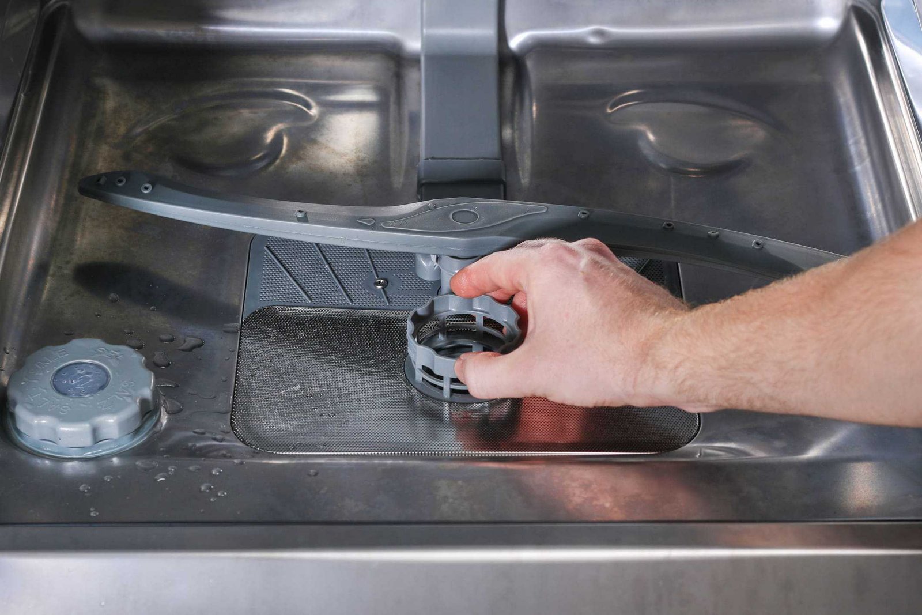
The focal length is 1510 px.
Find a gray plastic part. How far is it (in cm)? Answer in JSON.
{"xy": [450, 231], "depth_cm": 82.7}
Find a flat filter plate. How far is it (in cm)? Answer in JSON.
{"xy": [387, 413], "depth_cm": 82.1}
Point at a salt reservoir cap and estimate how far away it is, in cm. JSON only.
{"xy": [80, 393], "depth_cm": 77.8}
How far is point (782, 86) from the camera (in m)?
1.030
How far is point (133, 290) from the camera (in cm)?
87.2
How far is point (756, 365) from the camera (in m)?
0.705
